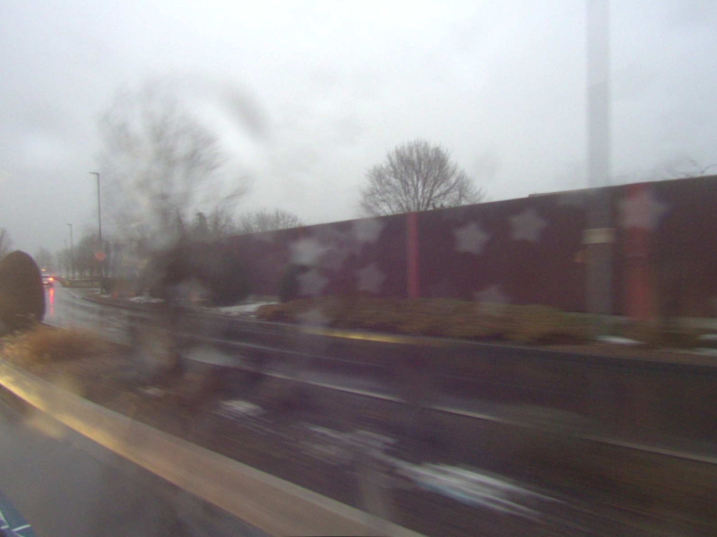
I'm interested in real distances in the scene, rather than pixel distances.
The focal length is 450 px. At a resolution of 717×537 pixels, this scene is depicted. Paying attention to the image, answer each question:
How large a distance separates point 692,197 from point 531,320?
372cm

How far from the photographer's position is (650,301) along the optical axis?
9.17m

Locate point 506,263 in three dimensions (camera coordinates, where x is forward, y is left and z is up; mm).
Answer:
(11402, -3692, 114)

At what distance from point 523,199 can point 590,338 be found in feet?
13.4

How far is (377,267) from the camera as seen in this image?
14.8 metres

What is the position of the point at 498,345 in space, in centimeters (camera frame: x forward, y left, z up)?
(869, -266, -144)

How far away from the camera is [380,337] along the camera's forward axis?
32.2ft

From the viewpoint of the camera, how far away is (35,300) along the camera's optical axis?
1078 centimetres

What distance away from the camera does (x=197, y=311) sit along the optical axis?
207 inches

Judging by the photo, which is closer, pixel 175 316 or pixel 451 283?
pixel 175 316

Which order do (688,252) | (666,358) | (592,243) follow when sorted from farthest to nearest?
(592,243) > (688,252) > (666,358)

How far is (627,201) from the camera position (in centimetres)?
922

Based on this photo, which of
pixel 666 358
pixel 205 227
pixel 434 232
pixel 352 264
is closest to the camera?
pixel 205 227

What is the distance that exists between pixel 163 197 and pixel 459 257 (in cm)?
882

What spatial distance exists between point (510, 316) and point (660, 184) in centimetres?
378

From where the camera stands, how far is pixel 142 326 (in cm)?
584

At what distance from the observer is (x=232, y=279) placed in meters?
5.76

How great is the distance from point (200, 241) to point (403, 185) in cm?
3871

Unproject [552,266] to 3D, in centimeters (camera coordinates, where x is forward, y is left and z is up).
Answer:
(1051, -445, 5)

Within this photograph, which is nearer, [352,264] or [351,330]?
[351,330]

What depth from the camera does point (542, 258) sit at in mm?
10688

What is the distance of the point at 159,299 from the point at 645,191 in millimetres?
9169
